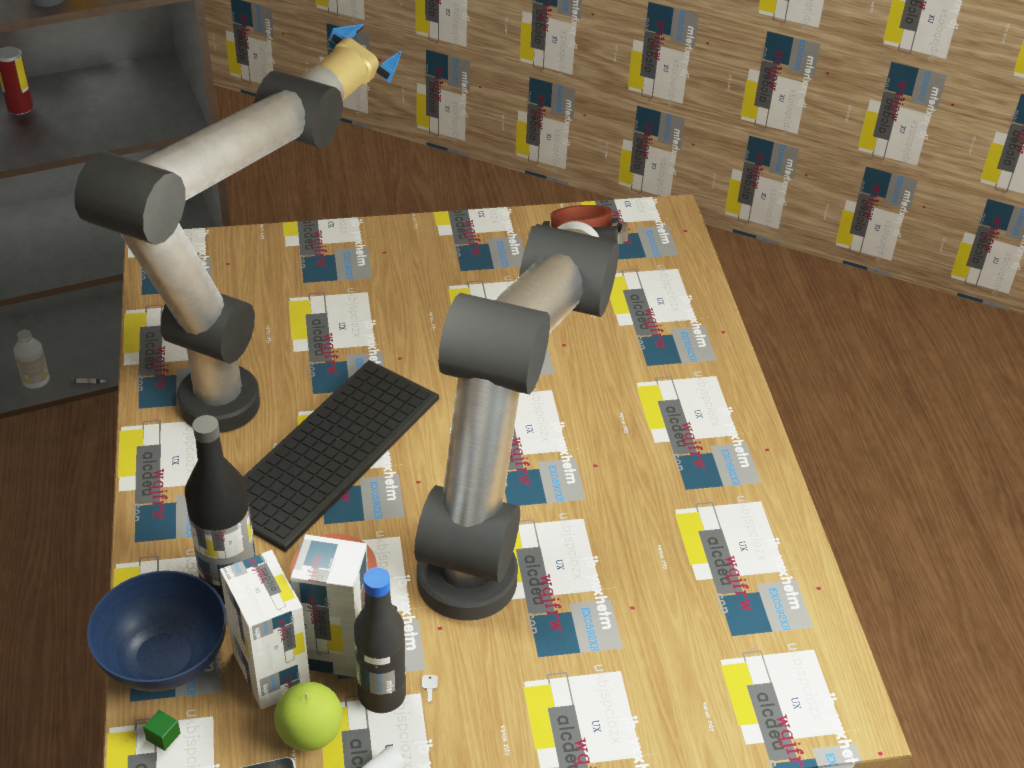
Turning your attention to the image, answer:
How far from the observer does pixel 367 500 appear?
6.957ft

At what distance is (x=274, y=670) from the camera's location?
6.008 feet

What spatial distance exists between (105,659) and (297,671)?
9.58 inches

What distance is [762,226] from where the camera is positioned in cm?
392.2

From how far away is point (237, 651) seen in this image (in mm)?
1893

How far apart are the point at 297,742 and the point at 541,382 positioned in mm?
728

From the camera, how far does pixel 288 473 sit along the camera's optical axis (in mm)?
2131

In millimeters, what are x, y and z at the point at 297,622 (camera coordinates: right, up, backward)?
(-254, -282, -1791)

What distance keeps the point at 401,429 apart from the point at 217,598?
0.413m

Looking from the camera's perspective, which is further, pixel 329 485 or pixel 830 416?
pixel 830 416

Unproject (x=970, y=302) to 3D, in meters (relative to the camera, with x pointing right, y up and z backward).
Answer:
(1.150, 0.204, -3.803)

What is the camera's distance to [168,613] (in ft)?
6.407

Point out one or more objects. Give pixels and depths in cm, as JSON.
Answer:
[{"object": "box", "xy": [330, 600], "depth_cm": 180.5}, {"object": "bottle", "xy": [217, 507], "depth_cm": 185.3}]

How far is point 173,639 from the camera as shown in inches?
76.27

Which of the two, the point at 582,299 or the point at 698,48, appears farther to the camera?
the point at 698,48

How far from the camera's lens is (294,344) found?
2.342 metres

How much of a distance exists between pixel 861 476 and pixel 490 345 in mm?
1784

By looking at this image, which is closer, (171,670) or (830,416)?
(171,670)
